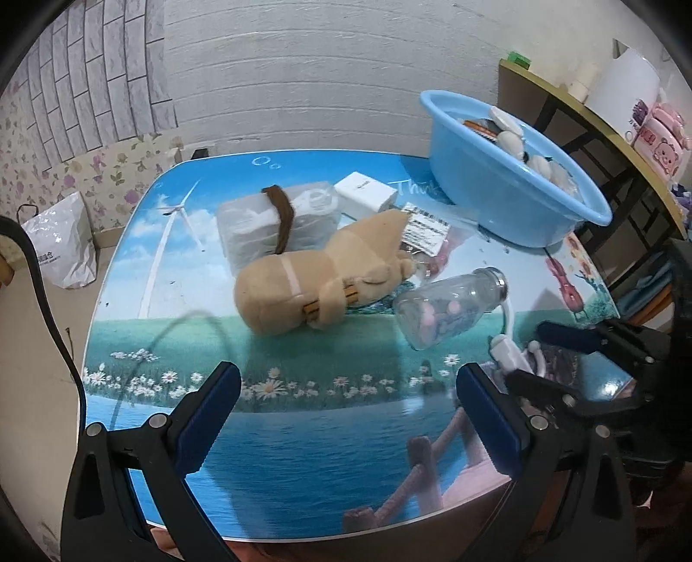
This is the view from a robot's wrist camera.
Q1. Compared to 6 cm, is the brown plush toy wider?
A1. No.

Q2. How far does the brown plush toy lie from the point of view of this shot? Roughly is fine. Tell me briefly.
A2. Its depth is about 14 cm.

